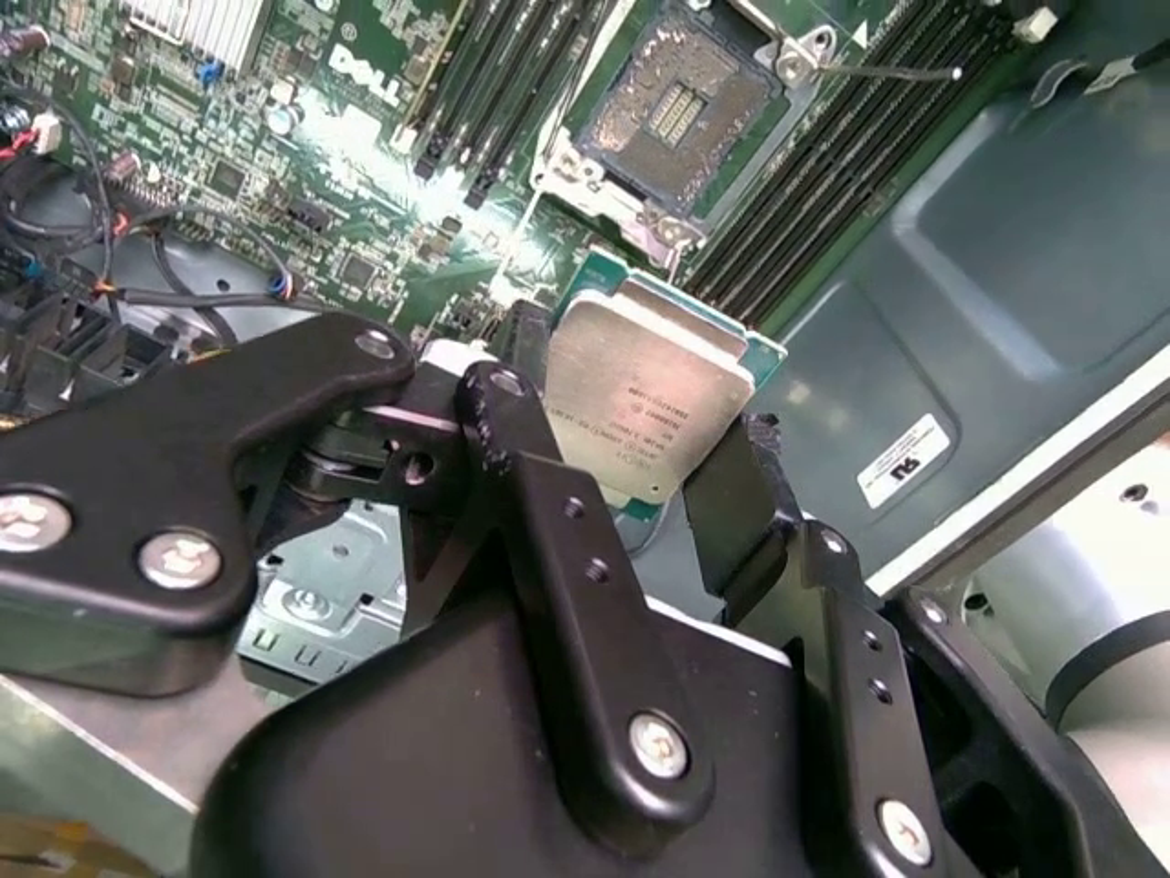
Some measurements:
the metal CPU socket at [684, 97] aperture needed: 2 in.
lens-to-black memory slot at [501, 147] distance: 11 in.
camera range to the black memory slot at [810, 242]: 11 in.
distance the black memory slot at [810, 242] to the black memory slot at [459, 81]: 6 in.
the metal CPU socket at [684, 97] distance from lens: 10 in.
